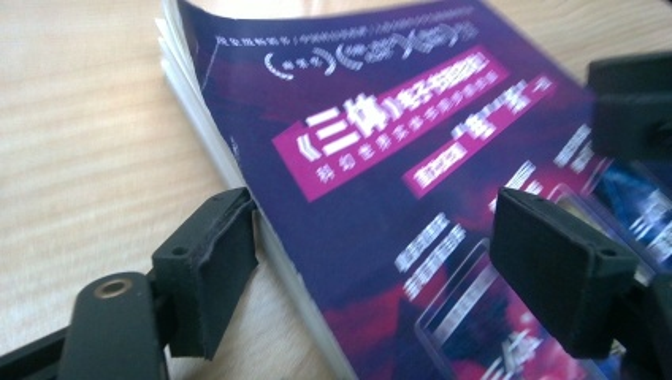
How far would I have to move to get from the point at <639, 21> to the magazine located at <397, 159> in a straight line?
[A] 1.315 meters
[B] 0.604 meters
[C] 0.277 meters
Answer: C
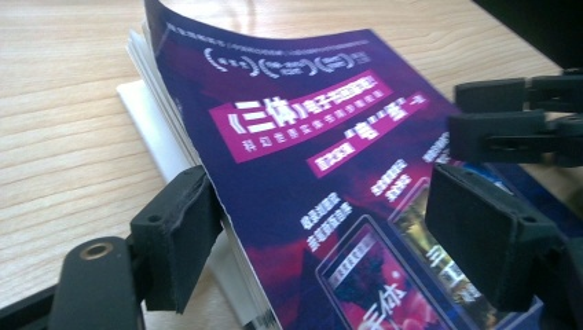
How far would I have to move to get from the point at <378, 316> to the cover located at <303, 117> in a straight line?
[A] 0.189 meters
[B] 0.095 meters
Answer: B
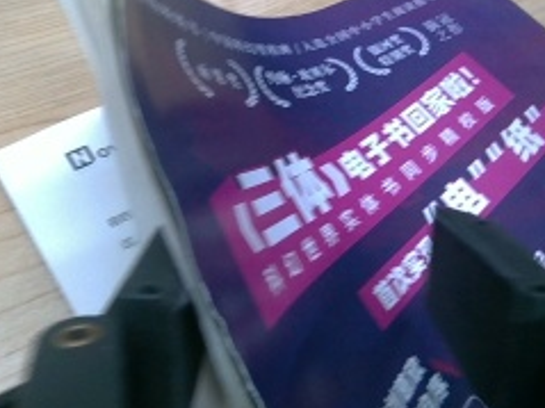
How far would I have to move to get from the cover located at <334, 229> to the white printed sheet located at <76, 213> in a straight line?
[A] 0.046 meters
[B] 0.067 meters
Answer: B
